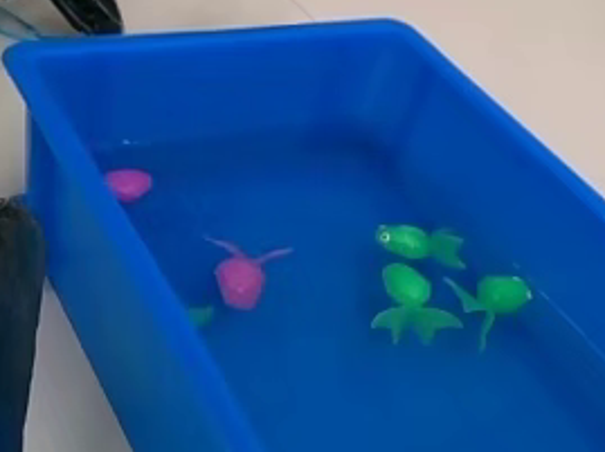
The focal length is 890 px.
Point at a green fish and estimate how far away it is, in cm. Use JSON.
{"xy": [410, 288], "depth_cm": 35.0}
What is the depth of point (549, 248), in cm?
34.4
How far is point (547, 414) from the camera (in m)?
0.324
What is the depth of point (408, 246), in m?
0.373
